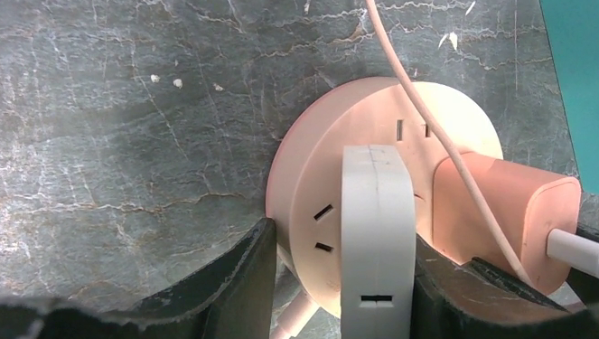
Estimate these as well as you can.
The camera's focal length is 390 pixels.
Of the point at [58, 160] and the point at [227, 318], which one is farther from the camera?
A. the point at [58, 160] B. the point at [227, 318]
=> A
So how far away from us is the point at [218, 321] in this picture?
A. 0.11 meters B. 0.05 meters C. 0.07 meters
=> C
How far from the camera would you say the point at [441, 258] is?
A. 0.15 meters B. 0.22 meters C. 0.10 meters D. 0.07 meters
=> C
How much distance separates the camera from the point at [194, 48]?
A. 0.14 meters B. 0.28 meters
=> A
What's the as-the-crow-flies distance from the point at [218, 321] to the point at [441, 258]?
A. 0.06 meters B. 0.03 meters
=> A
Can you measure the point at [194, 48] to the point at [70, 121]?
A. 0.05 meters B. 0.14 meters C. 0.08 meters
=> A
